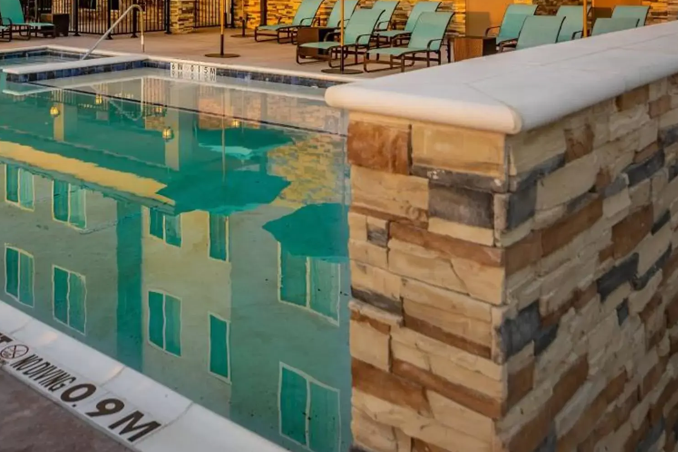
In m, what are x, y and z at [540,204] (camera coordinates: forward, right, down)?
(1.95, 0.44, -0.05)

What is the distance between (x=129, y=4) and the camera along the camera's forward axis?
73.7ft

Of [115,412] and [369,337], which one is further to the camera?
[115,412]

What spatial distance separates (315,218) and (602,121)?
4.62 m

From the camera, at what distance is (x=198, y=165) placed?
8414 mm

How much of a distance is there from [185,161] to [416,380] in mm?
6815

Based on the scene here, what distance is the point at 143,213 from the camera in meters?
6.80

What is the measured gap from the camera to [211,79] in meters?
14.7

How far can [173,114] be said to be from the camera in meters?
11.2

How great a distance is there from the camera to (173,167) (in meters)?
8.34

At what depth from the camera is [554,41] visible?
1411cm

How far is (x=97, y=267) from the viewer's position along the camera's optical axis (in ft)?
18.2

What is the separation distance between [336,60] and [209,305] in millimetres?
11830

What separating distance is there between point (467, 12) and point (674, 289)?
677 inches

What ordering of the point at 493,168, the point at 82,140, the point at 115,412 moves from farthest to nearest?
the point at 82,140, the point at 115,412, the point at 493,168

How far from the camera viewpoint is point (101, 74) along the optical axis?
15.0 metres

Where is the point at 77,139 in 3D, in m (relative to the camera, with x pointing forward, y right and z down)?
(9.54, -2.98, -0.98)

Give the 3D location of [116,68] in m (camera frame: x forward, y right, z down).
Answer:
(15.47, -4.13, -2.92)

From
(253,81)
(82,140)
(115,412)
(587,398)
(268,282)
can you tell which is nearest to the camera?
(587,398)

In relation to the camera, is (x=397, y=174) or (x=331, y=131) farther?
(x=331, y=131)

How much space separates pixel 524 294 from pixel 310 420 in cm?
208

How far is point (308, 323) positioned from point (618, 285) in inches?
102

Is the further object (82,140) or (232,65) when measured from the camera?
(232,65)
